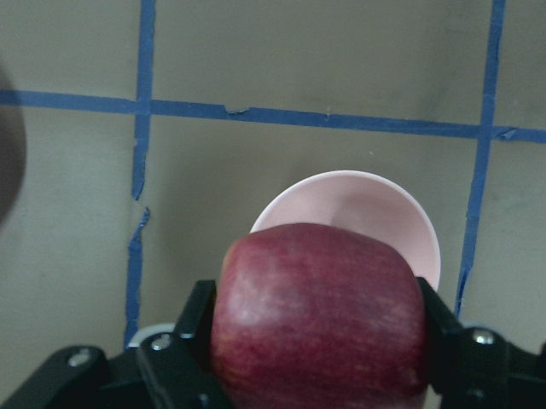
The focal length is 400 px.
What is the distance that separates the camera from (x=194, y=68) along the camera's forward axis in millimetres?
268

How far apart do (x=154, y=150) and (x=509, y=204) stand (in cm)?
26.2

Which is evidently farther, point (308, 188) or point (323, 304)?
point (308, 188)

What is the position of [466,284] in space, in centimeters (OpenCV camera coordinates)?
(14.2, 6.2, 30.4)

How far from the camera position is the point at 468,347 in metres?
0.102

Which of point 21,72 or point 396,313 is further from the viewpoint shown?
point 21,72

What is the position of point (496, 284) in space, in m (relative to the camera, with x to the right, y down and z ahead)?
(0.167, 0.063, 0.307)

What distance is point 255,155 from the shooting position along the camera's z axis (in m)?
0.278

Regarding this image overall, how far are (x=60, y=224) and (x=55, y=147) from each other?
52mm

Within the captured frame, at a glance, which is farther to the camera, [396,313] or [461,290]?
[461,290]

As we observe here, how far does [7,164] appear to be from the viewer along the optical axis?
26.3 cm

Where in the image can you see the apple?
[320, 310]

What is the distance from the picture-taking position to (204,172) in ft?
0.904

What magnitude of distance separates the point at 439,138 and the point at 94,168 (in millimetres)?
243

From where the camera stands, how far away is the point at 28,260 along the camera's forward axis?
0.888 ft

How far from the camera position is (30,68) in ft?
0.845

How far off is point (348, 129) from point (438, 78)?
0.245ft

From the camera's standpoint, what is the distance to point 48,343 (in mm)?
278
